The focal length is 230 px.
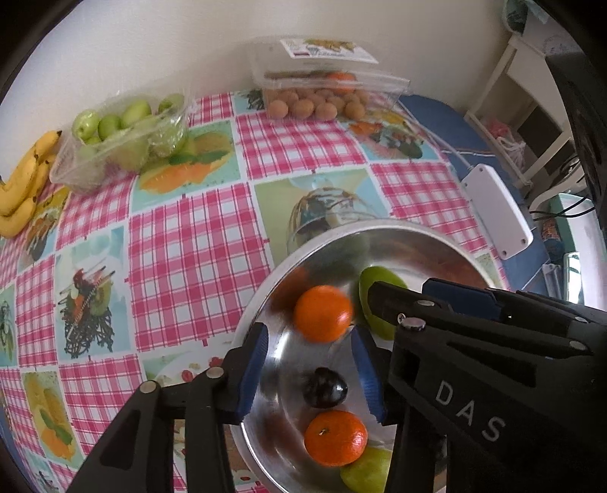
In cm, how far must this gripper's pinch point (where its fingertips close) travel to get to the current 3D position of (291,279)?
3.3

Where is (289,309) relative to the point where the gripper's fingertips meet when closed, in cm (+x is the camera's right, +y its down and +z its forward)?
(-1.2, -0.6, 2.5)

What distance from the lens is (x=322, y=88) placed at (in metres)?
0.215

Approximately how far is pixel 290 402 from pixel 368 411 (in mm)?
60

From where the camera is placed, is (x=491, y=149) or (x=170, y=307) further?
(x=491, y=149)

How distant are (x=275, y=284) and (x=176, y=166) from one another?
175mm

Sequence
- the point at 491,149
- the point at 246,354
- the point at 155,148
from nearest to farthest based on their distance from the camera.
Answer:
the point at 246,354
the point at 155,148
the point at 491,149

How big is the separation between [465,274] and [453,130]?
313mm

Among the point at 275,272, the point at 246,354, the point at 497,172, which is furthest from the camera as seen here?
the point at 497,172

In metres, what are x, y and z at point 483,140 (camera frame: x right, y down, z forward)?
(0.358, -0.257, 0.322)

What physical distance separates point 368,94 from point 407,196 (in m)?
0.139

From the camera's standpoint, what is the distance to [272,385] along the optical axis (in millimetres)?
144

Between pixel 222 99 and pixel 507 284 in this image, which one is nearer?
pixel 507 284

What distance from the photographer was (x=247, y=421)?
0.113m

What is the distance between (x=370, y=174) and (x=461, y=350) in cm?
21.3

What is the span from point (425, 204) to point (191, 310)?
243 mm

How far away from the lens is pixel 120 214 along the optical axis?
0.173 m

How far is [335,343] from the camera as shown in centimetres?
16.5

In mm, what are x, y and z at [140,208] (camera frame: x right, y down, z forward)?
(-161, -56, 178)

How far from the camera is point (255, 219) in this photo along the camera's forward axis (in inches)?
7.47

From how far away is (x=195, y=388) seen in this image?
66 millimetres

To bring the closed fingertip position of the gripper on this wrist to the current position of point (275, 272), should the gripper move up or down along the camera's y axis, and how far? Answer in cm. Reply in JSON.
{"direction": "up", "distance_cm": 3.2}

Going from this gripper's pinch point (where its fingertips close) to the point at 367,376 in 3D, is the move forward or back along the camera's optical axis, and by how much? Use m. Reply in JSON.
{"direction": "back", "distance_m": 0.048}

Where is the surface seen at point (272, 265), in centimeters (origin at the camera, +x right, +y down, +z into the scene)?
(-2.7, -0.1, 17.9)

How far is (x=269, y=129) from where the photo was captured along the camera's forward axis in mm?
237

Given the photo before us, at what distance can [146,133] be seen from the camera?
0.486 ft

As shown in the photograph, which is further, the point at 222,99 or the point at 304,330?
the point at 222,99
